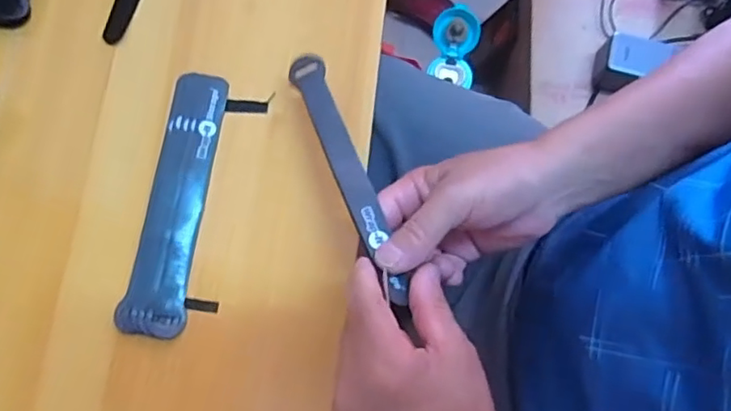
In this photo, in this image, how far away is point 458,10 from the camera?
753 mm

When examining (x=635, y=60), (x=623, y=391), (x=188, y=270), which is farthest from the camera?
(x=635, y=60)

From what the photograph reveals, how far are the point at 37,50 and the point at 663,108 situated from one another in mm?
474

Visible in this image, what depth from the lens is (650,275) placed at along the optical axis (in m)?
0.325

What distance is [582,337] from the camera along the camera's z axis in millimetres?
348

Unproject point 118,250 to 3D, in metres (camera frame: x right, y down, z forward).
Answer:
(-0.182, 0.033, 0.426)

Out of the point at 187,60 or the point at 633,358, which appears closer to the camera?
the point at 633,358

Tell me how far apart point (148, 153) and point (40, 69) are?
0.123 m

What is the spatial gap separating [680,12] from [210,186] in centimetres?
66.2

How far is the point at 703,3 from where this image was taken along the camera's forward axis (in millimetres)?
751

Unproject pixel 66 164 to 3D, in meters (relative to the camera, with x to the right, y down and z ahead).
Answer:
(-0.231, -0.032, 0.448)

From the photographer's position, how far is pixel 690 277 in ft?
0.976

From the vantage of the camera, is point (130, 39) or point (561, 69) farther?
point (561, 69)

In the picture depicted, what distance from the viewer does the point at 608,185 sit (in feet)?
1.203

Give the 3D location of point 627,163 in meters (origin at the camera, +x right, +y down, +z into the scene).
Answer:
(0.165, -0.027, 0.364)

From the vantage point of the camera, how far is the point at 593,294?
1.146 feet

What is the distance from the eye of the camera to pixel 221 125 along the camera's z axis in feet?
1.487

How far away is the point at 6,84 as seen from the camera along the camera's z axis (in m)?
0.465

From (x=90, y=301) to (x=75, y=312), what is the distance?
1.2 centimetres

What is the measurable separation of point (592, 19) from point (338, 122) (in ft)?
1.704

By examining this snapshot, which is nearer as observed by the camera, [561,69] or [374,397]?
[374,397]

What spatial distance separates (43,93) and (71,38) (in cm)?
5.2

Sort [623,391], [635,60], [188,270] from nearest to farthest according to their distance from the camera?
[623,391] → [188,270] → [635,60]
